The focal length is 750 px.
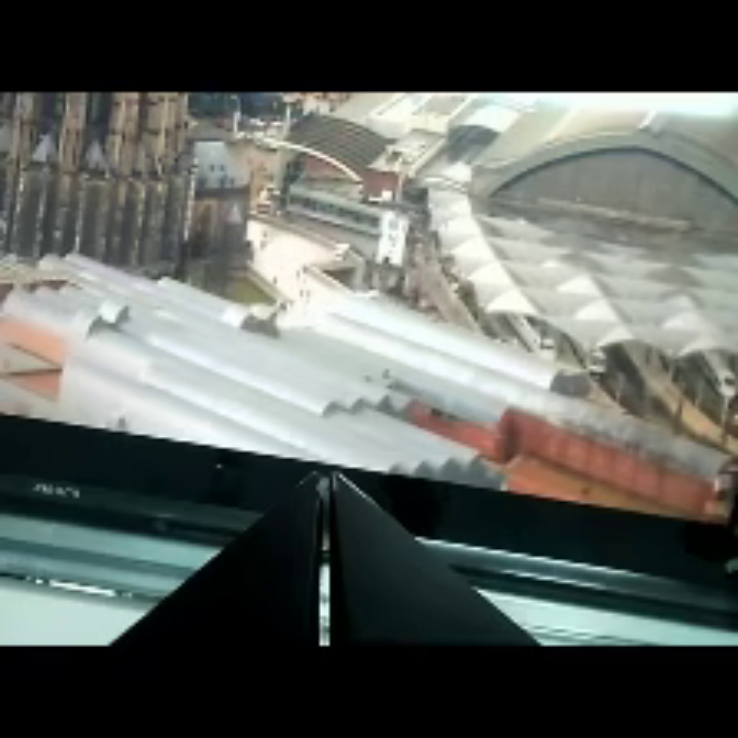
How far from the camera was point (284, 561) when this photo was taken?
0.13 m

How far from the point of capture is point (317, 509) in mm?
145

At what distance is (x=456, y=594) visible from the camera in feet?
0.31
